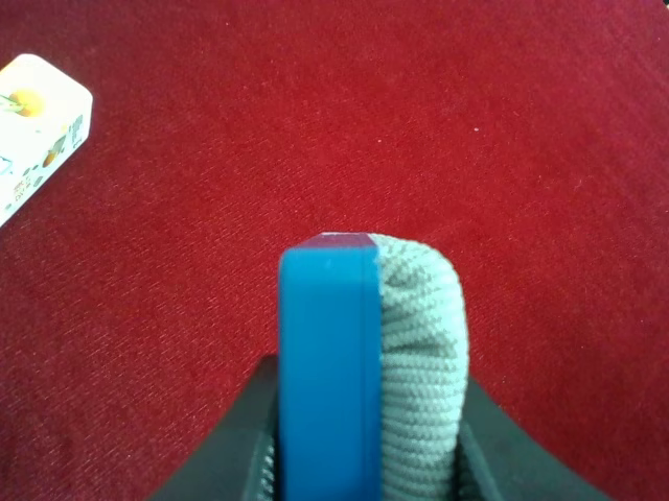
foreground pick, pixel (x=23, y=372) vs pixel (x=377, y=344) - Pixel (x=377, y=344).
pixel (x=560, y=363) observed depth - 41.7 cm.
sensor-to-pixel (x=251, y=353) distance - 34.6 cm.
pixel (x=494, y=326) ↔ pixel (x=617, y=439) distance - 10.5 cm.
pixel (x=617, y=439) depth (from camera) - 40.9 cm.
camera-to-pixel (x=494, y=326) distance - 41.1 cm.
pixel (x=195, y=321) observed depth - 34.2 cm.
